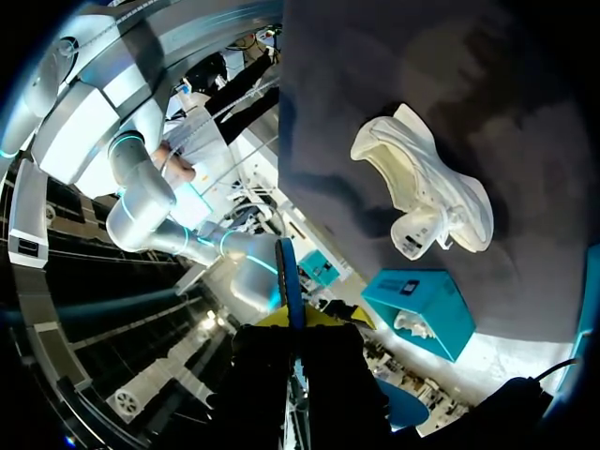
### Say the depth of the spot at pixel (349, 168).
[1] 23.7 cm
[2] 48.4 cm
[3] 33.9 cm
2

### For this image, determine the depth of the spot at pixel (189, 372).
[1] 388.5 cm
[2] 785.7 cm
1

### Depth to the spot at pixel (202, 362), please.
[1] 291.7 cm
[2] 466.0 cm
2

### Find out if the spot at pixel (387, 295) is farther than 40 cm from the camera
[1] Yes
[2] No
1

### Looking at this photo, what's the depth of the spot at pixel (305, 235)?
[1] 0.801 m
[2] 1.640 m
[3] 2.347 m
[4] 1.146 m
2

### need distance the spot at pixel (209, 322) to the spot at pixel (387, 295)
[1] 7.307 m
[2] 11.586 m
1

